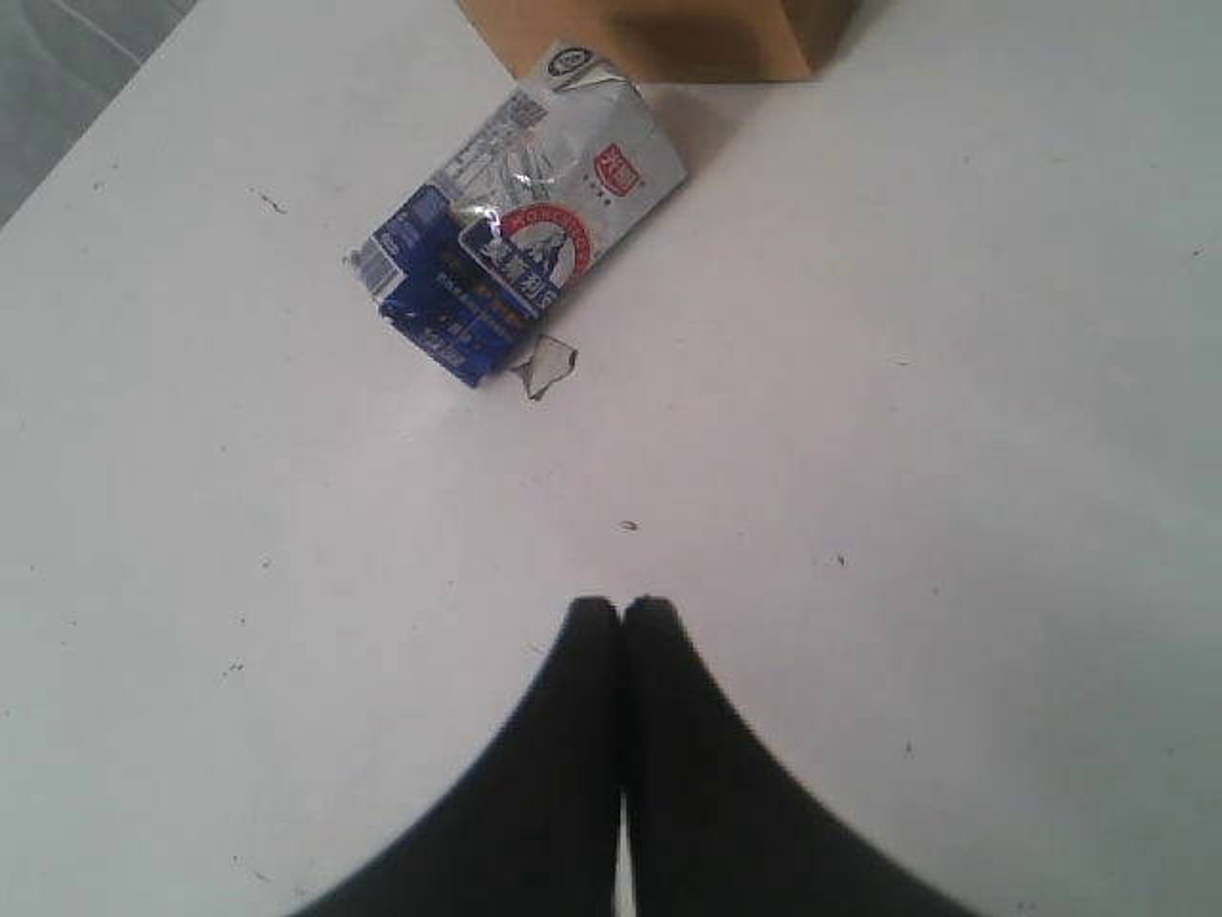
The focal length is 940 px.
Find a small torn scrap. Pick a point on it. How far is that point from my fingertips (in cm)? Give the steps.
Where the fingertips would meet: pixel (620, 666), depth: about 12.0 cm
Small torn scrap: pixel (554, 362), depth: about 28.7 cm
Forward = object depth - fingertip depth = 28.7 - 12.0 = 16.7 cm
Right of the fingertips: about -1.8 cm
Down from the fingertips: about -4.8 cm
Total distance = sqrt(forward^2 + right^2 + down^2) = sqrt(16.7^2 + (-1.8)^2 + (-4.8)^2) = 17.5 cm
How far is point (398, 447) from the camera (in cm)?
30.5
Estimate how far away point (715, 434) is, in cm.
24.3
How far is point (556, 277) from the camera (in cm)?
28.1
